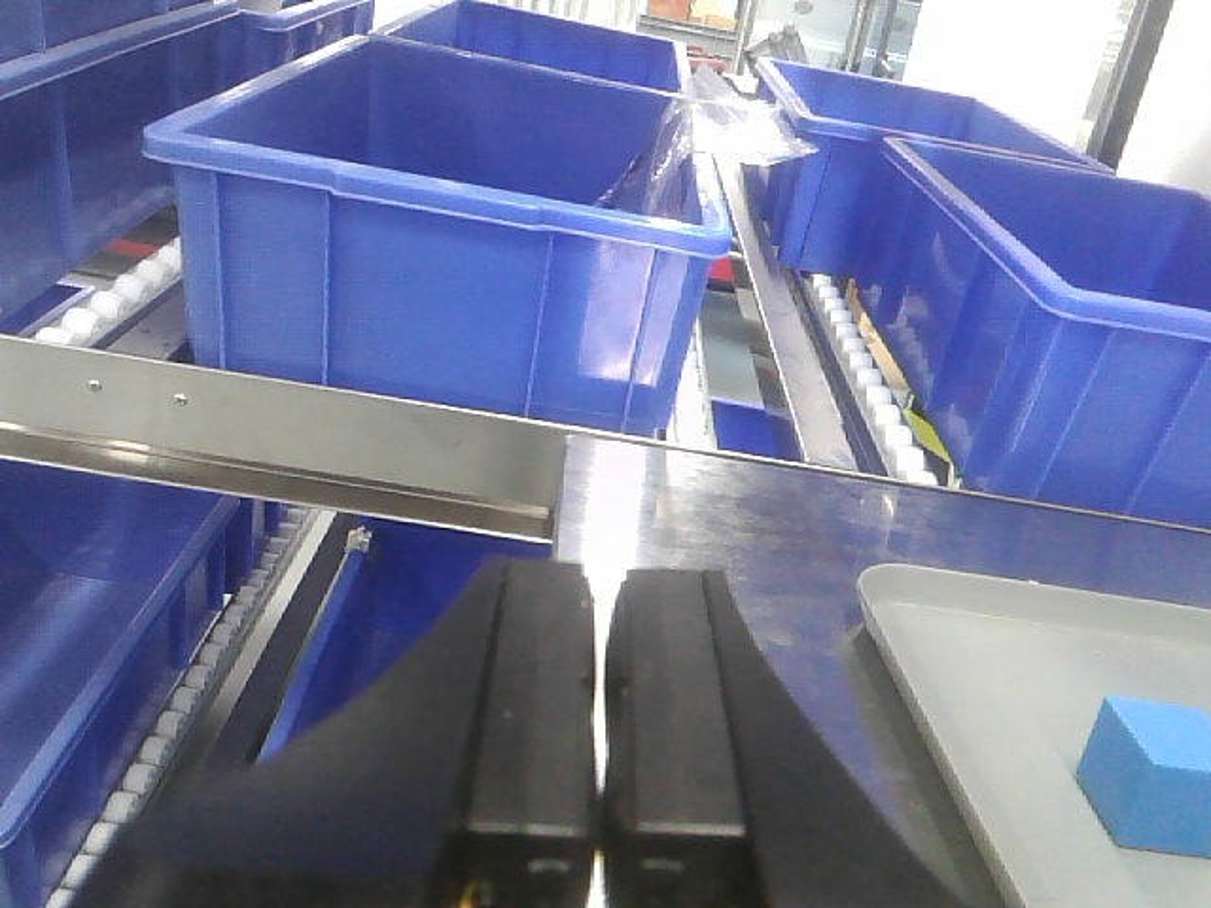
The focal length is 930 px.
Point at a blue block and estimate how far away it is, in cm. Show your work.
Pixel: (1149, 768)
Edge pixels: (1143, 700), (1143, 850)
Apparent size = 850 - 700 = 150 px
Real size ≈ 5.0 cm
Depth = focal length * real size / apparent size = 930 * 5.0 / 150 = 31.0 cm
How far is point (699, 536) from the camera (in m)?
0.494
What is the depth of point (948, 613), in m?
0.454
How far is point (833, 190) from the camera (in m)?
0.981
